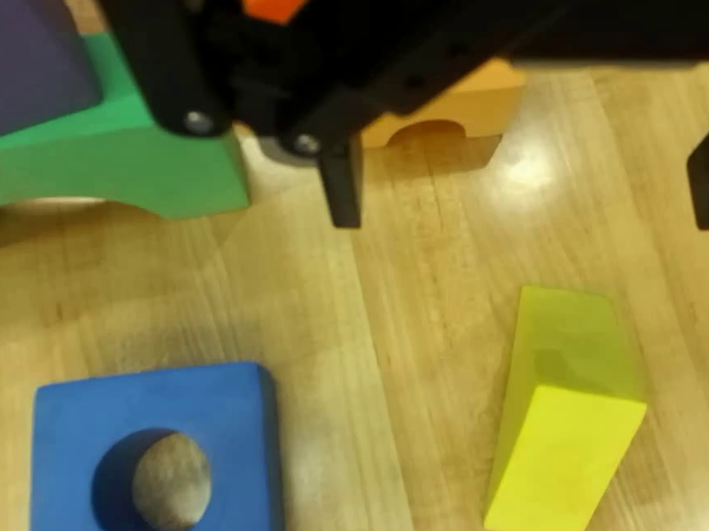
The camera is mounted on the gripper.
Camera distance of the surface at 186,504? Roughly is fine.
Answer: 20 cm
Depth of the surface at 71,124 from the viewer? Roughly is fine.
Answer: 17 cm
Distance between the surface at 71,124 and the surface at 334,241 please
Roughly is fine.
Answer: 9 cm
